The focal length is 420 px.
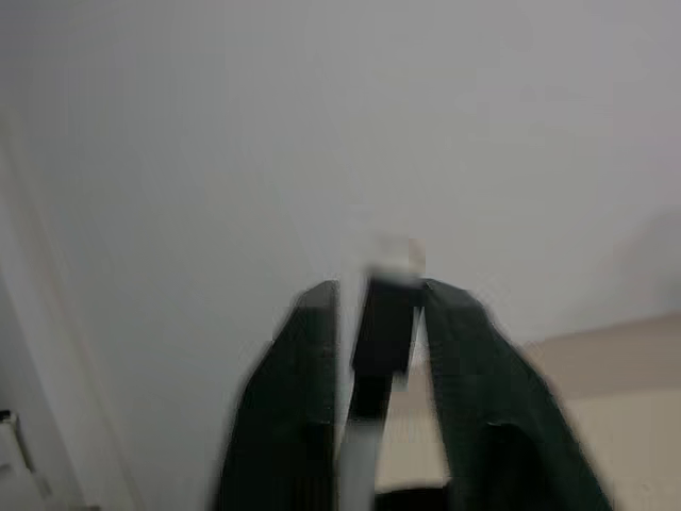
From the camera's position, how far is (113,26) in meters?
0.780

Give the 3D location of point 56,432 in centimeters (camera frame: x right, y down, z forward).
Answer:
(-68.3, 42.5, 100.2)

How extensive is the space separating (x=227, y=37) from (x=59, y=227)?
54.7 centimetres

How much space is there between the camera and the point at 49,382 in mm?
947

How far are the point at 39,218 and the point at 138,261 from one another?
27.9 centimetres

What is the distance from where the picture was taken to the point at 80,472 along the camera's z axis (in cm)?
107.6

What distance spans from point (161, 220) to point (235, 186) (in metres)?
0.172

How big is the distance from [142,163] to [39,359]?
1.689 feet

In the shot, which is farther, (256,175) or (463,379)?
(256,175)

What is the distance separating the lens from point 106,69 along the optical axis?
2.607 feet

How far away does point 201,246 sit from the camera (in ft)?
2.616

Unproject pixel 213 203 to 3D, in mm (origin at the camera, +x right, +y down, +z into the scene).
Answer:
(-236, -98, 782)

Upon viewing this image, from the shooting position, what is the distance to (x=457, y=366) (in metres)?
0.069

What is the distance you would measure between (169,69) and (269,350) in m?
0.846

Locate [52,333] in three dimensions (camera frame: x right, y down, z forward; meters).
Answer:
(-0.646, 0.173, 0.936)

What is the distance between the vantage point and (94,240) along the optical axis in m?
0.878

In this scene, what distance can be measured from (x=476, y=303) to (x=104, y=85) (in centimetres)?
92.8

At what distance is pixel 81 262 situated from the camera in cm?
90.9

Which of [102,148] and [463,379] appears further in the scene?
[102,148]

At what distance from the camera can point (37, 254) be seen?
0.901 metres
